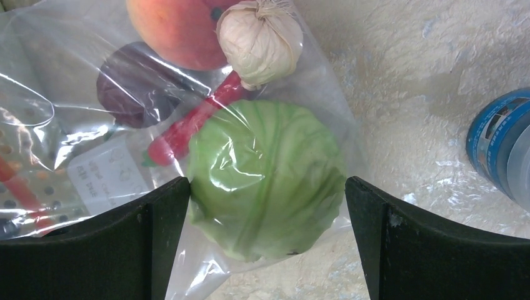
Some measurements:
Would a stick that only spans the distance from the camera to the round green cabbage be long enough to touch the red chili near 168,149 from the camera?
=> no
Which side should I shove the red chili near 168,149 from, left or right, so it slides out of the frame across the closer side edge?
=> right
Which side of the red chili near 168,149 would you tap to send it toward the middle of the picture, left or right?
=> left
In a depth map from this camera where larger values mean farther, would the round green cabbage have a larger value than the red chili near 168,149?
=> no
If the camera pans steadily, which direction, left or right, makes the small blue round container near 501,122 drop out of view soonest?
=> left
